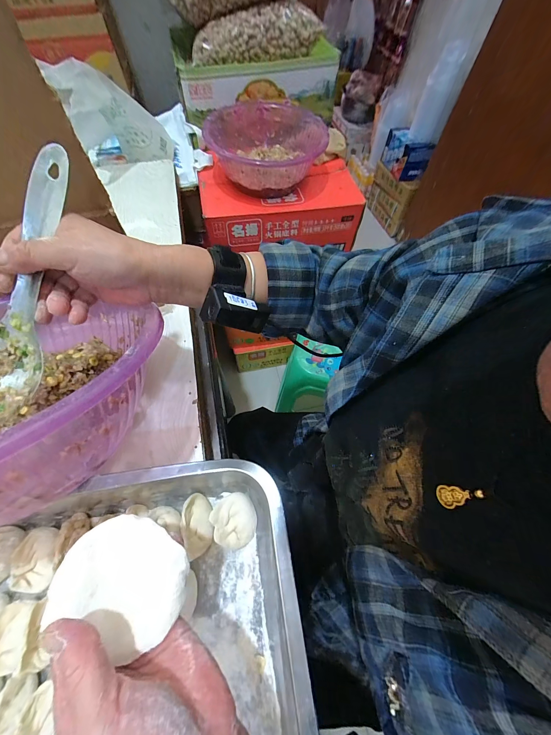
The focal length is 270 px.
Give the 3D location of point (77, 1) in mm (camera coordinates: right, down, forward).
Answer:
(-469, -866, 638)

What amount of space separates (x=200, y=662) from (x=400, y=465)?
0.18 m

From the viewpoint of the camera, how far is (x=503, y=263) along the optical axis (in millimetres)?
172

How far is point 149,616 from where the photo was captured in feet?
0.59

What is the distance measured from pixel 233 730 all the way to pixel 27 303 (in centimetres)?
32.4

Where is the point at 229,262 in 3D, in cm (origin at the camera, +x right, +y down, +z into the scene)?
(-4.7, -10.6, 27.3)

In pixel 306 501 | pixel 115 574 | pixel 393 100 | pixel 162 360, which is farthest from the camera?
pixel 393 100

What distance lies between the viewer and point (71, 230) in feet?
0.69

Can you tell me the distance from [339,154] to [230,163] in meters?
0.36

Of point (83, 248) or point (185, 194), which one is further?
point (185, 194)

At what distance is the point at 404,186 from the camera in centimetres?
167.0

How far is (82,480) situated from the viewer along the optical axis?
0.25 m

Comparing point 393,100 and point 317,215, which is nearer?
point 317,215

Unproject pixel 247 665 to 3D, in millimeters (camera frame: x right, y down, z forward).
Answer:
(-25, 267, 242)

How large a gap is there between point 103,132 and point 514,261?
94.2cm

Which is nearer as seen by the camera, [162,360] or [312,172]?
[162,360]

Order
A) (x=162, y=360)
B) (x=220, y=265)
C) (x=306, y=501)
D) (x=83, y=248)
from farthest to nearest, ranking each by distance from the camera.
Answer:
(x=162, y=360), (x=306, y=501), (x=220, y=265), (x=83, y=248)

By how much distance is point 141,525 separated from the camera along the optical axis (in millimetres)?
202

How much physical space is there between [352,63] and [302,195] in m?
1.77

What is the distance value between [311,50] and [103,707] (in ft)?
3.68

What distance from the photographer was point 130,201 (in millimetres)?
593

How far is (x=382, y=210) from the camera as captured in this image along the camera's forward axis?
191.3 centimetres

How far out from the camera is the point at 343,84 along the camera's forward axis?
1.82 meters
